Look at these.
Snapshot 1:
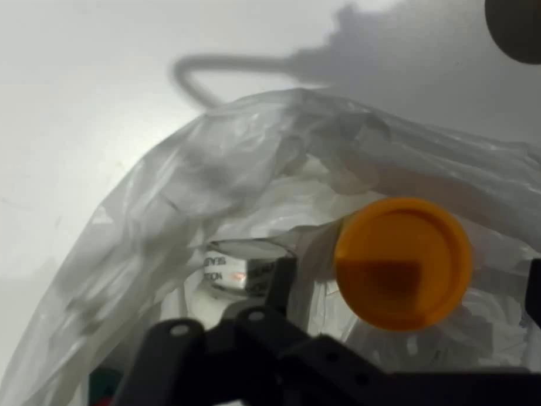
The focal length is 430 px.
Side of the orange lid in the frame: right.
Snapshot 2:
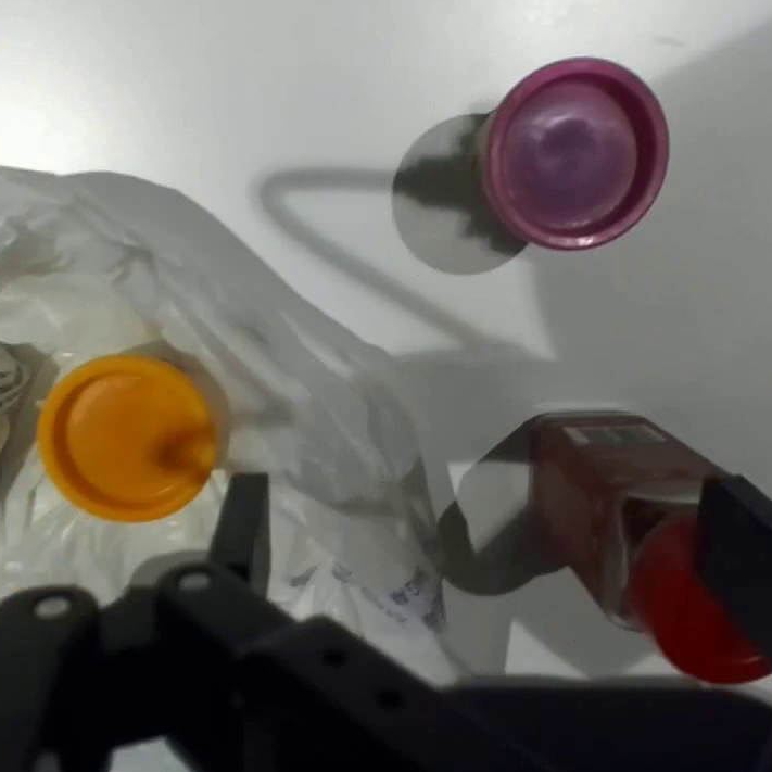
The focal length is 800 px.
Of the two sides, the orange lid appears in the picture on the left.
